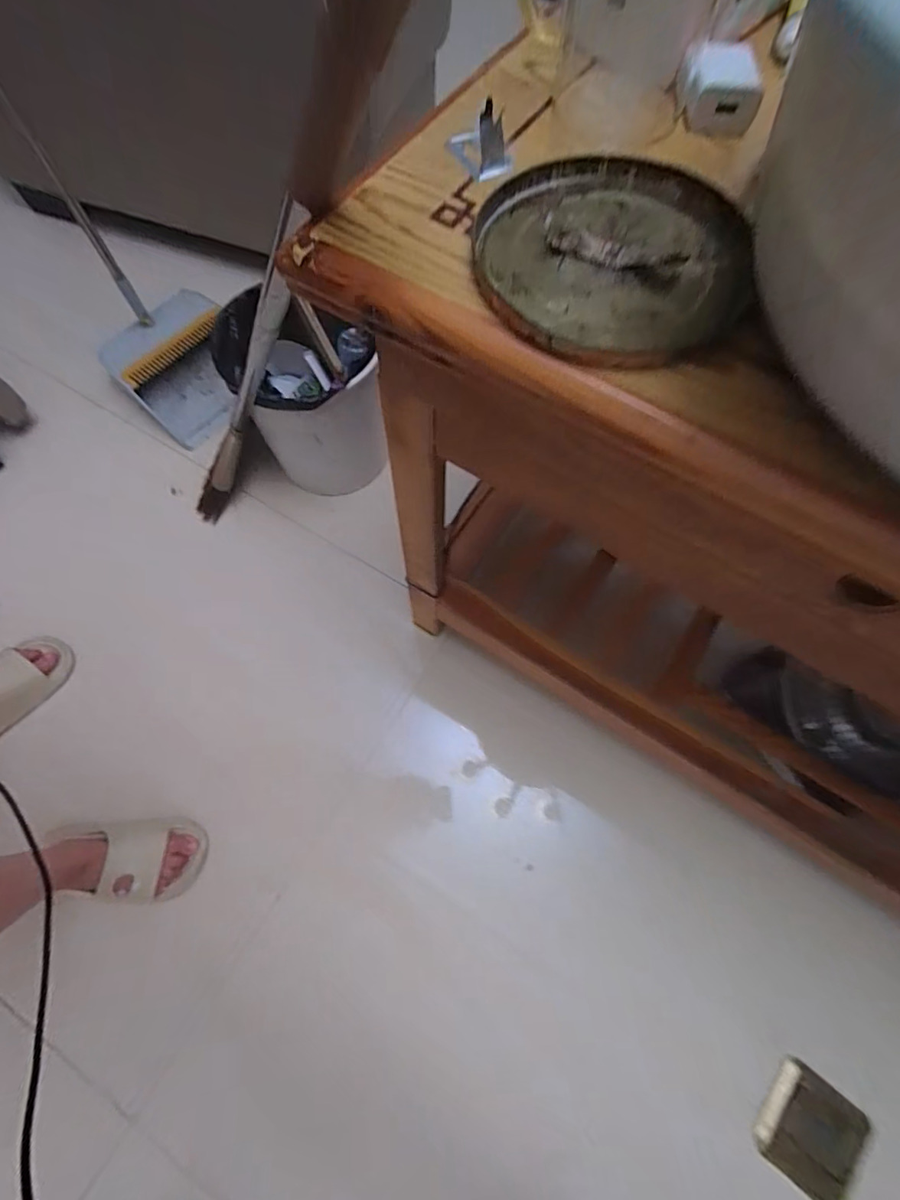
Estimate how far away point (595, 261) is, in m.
0.26
